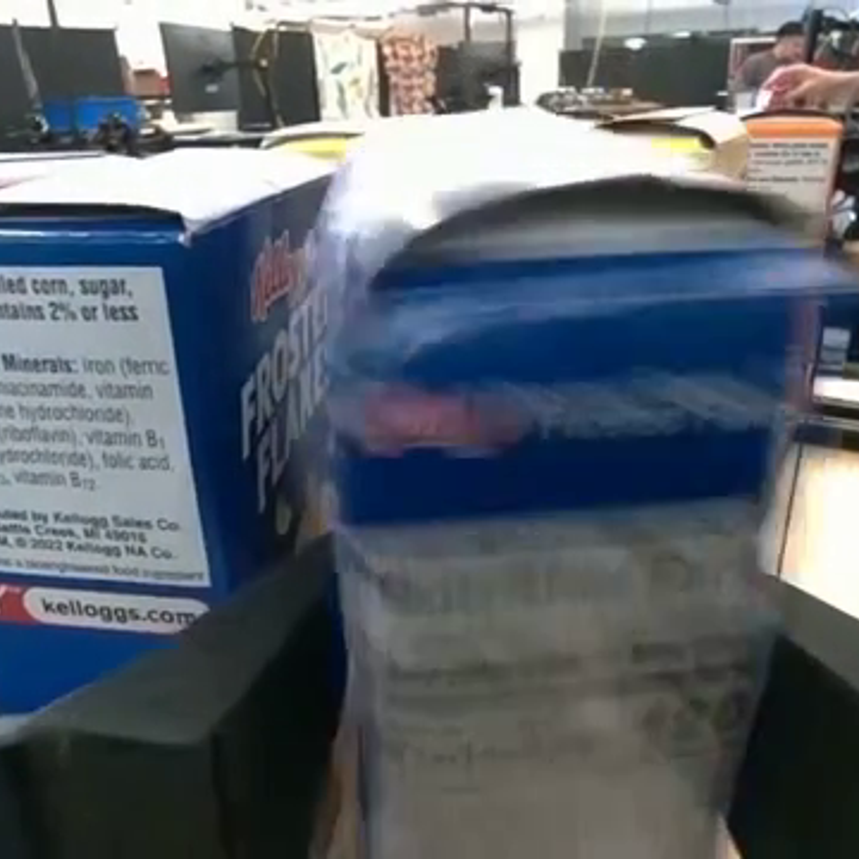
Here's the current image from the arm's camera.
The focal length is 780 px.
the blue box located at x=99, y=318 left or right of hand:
left
